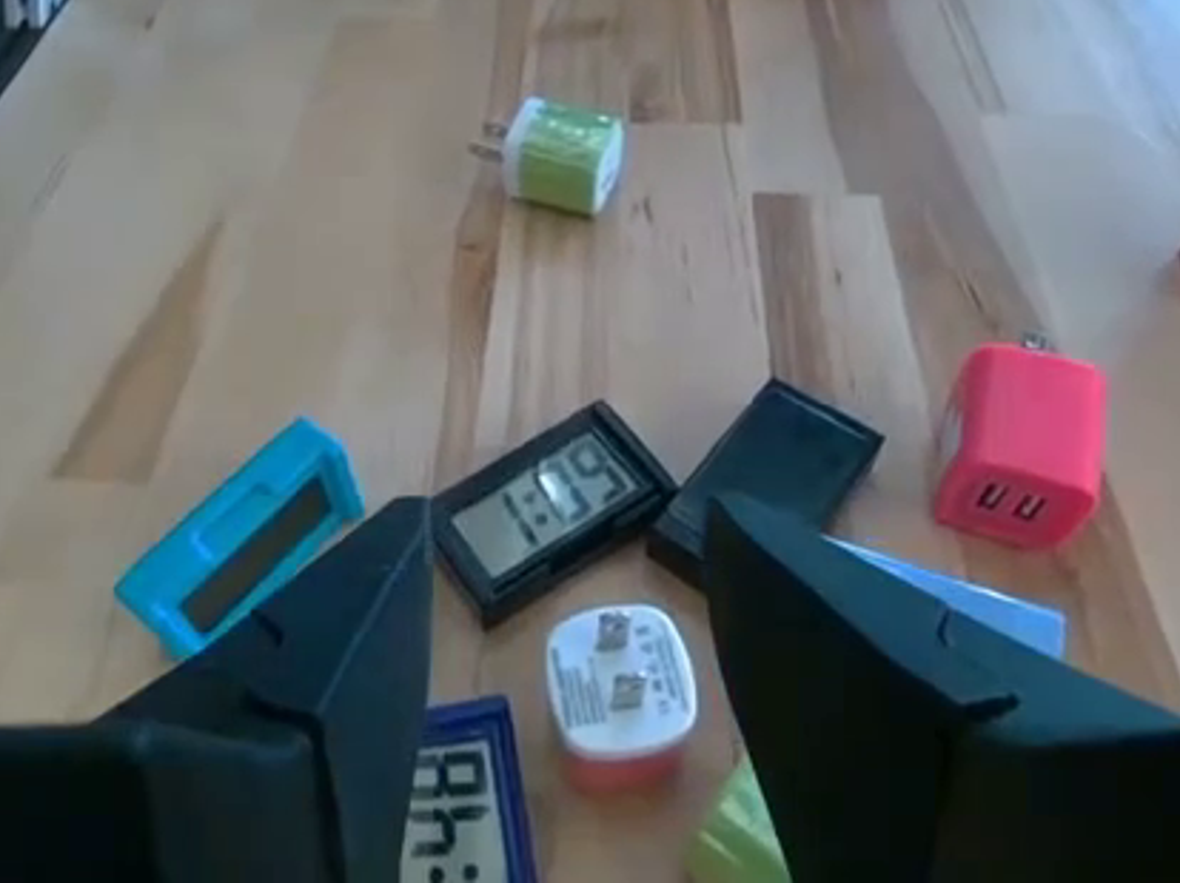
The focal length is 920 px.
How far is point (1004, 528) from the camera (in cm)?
23.8
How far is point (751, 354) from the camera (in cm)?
28.9
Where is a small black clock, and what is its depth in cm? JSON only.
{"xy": [551, 511], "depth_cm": 24.7}
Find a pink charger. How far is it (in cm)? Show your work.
Location: (1021, 445)
Edge pixels: (1011, 544), (1034, 349)
Apparent span = sqrt((1034 - 1011)**2 + (544 - 349)**2) = 196 px
Actual span ~ 5.1 cm
Depth = focal length * actual span / apparent span = 920 * 5.1 / 196 = 23.9 cm
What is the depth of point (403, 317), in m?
0.31
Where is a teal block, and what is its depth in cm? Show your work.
Location: (237, 536)
Edge pixels: (146, 625), (347, 452)
Apparent span = sqrt((347 - 146)**2 + (625 - 452)**2) = 265 px
Actual span ~ 6.3 cm
Depth = focal length * actual span / apparent span = 920 * 6.3 / 265 = 21.9 cm
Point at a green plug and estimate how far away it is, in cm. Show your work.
Location: (562, 155)
Edge pixels: (535, 201), (562, 107)
Apparent span = sqrt((562 - 535)**2 + (201 - 107)**2) = 98 px
Actual span ~ 3.3 cm
Depth = focal length * actual span / apparent span = 920 * 3.3 / 98 = 31.0 cm
